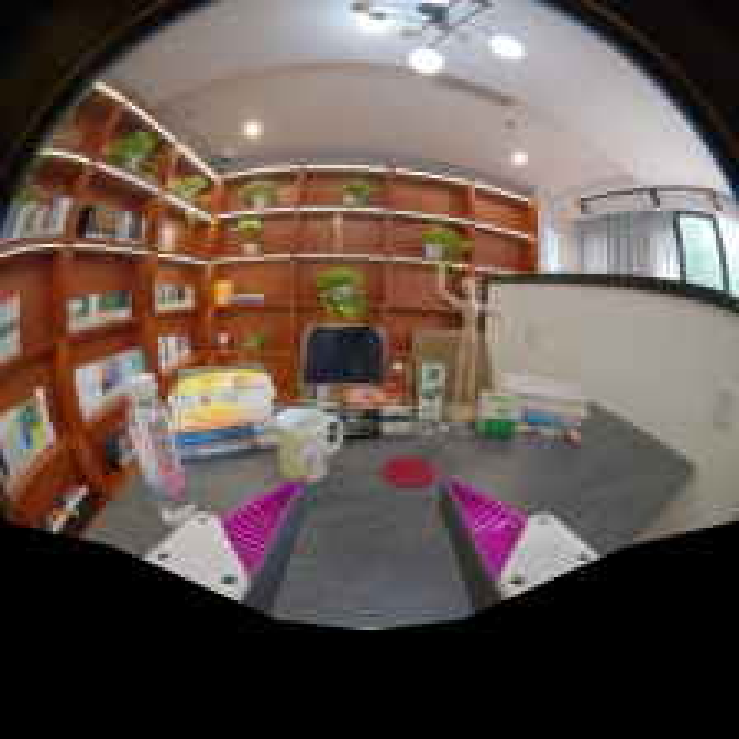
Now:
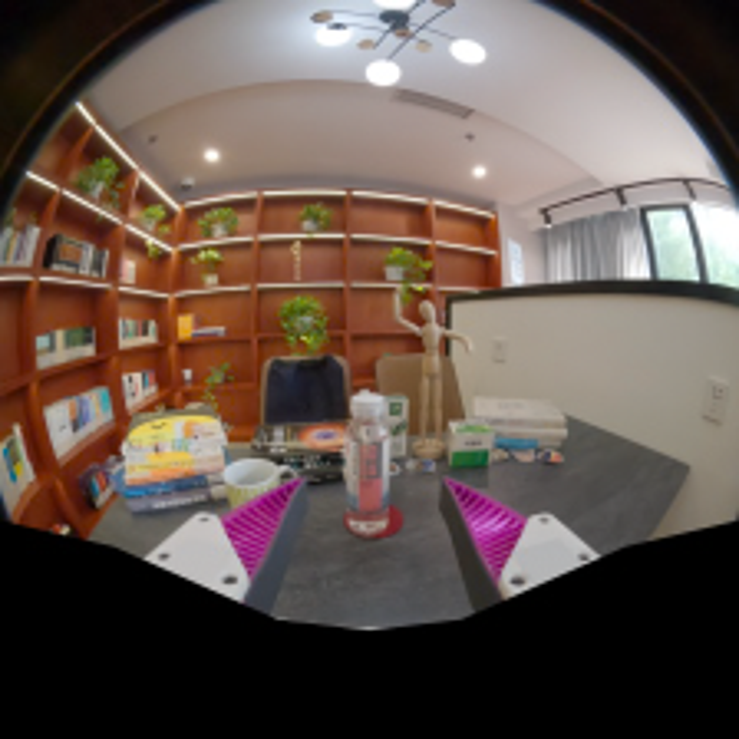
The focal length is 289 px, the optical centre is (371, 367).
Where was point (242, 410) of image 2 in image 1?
[277, 375]
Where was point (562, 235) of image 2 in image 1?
[598, 228]
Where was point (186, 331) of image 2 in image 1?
[223, 297]
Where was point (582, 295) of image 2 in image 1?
[611, 288]
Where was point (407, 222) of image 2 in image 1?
[448, 202]
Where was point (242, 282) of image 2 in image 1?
[282, 251]
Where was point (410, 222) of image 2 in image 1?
[451, 202]
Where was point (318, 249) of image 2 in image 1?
[359, 222]
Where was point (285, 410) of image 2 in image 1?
[323, 374]
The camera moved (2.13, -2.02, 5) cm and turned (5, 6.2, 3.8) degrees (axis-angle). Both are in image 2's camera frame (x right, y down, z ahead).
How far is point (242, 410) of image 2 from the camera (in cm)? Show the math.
In image 1: (277, 375)
Lens distortion: too large to triangulate
Depth by eye ≈ 245.0 cm
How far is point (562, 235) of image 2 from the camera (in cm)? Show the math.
In image 1: (598, 228)
Lens distortion: too large to triangulate
Depth by eye ≈ 227.7 cm
